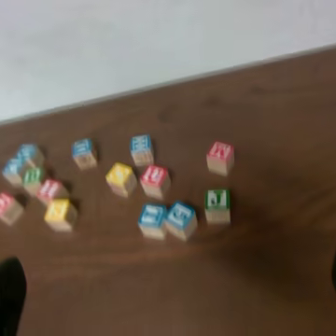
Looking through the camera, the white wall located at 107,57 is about fifty-four centimetres away.
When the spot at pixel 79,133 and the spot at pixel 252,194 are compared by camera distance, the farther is the spot at pixel 79,133.
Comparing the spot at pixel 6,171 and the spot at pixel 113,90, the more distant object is the spot at pixel 113,90.
